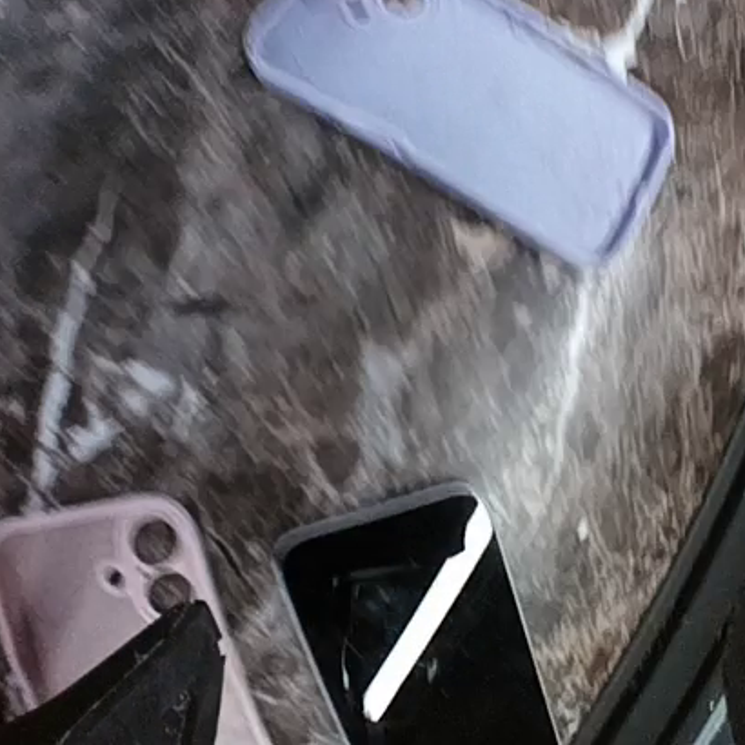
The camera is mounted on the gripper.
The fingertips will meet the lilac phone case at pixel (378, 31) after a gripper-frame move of 3.3 centimeters left, 9.4 centimeters up and 17.2 centimeters forward.
